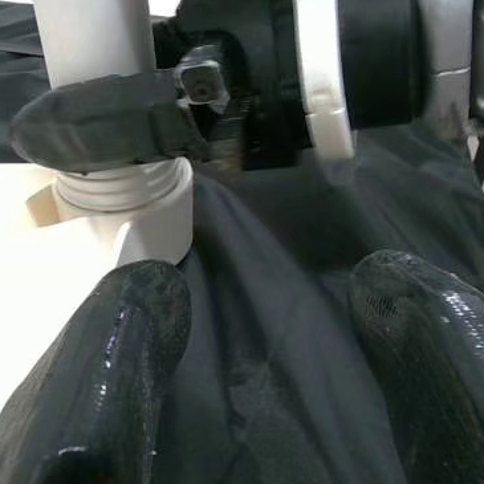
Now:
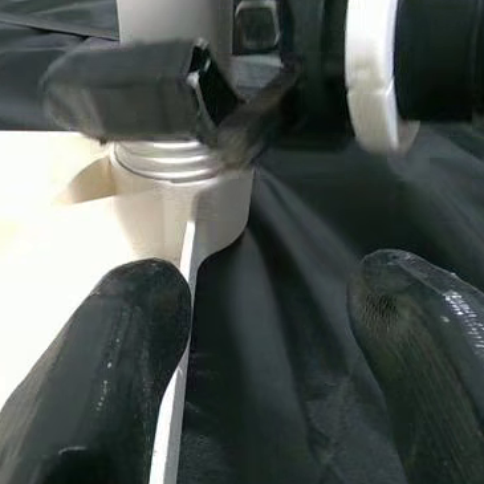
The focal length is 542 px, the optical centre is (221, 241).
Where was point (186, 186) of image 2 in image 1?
moved
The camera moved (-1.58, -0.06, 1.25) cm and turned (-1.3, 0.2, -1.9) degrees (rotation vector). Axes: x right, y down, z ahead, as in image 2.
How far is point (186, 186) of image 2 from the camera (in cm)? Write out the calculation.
In image 1: it moved, so can't triangulate
Depth ≈ 20.3 cm
